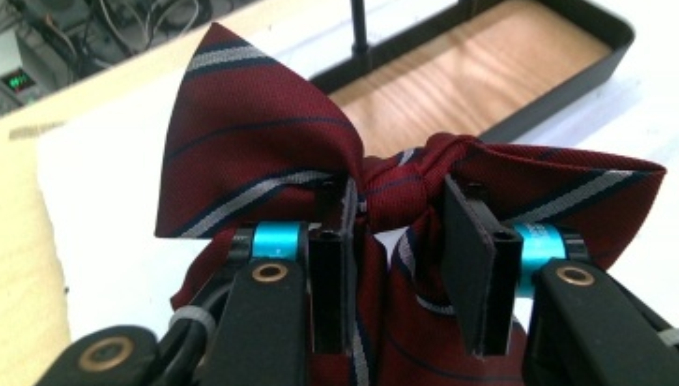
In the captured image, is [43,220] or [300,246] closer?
[300,246]

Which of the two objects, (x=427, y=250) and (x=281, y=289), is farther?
(x=427, y=250)

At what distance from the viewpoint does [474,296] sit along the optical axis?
0.072 meters

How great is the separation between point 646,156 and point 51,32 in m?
1.421

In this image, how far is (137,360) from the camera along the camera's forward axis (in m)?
0.056

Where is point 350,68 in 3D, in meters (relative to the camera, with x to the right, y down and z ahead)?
(0.008, -0.082, 0.267)

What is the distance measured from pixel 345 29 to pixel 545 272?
0.298 meters

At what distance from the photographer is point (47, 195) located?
273 millimetres

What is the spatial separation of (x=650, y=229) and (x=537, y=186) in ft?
0.576

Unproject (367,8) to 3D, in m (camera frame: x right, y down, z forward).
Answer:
(0.023, -0.151, 0.330)

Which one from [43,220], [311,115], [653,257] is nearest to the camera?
[311,115]

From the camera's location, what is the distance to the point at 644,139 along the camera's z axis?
23.4cm

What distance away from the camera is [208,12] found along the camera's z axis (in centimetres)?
143.6

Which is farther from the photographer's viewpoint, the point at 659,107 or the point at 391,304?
the point at 659,107

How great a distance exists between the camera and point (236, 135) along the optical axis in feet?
0.304

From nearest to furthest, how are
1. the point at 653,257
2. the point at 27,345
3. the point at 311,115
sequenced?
1. the point at 311,115
2. the point at 653,257
3. the point at 27,345

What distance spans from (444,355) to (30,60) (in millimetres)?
1585

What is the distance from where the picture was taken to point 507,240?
0.067 m

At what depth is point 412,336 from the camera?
0.089 metres

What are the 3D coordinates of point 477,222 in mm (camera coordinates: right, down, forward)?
(26, 5, 75)

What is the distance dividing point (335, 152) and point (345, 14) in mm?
282

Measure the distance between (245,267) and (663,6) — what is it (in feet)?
1.213

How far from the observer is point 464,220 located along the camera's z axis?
0.260 feet
